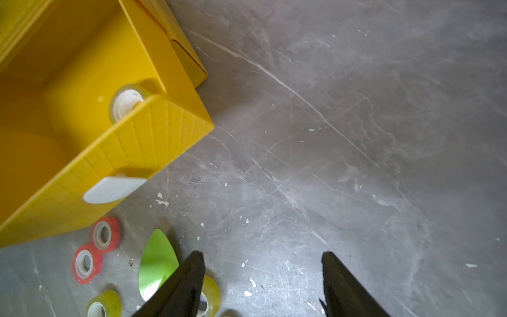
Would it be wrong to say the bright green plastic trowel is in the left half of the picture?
no

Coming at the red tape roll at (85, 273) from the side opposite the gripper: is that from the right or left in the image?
left

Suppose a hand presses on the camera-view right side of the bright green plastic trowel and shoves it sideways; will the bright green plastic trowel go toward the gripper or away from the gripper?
away from the gripper

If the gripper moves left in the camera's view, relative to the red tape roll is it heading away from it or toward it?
toward it

